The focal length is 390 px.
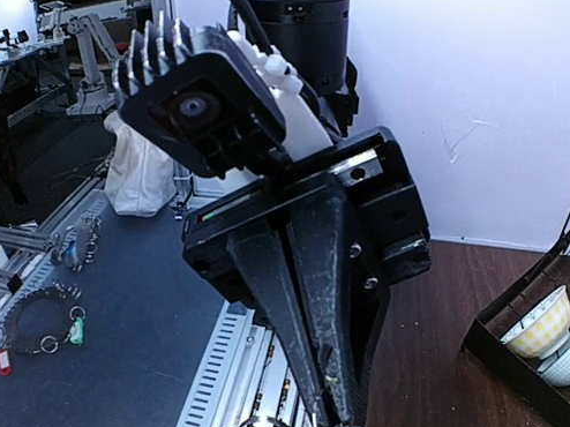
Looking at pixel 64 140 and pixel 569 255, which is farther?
pixel 64 140

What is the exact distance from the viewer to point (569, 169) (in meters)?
0.606

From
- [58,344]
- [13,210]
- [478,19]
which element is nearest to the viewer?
[58,344]

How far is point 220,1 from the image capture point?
1.892 feet

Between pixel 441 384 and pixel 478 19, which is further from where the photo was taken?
pixel 478 19

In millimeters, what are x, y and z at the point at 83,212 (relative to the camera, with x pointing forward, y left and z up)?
(750, 422, 5)

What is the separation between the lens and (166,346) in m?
0.490

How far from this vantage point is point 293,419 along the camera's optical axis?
0.409 m

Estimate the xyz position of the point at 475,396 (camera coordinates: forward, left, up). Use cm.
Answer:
(41.7, -24.2, -22.8)

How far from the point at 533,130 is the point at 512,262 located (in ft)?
0.785

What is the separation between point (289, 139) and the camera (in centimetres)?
15.1

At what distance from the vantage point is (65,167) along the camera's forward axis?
2541 mm

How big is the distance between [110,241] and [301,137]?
0.619m

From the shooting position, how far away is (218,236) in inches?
5.94

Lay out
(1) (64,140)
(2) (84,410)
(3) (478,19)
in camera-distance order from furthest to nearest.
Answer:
1. (1) (64,140)
2. (3) (478,19)
3. (2) (84,410)

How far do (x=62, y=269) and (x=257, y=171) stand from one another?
0.608m

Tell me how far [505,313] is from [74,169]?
274.0 cm

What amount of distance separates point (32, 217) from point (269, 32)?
235.4 centimetres

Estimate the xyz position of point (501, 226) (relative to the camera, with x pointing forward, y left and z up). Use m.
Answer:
(0.704, -0.432, -0.022)

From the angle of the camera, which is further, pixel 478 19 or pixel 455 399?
pixel 478 19

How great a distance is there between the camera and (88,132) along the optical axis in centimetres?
307.0

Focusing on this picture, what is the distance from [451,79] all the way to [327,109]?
471mm

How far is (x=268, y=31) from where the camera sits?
177mm
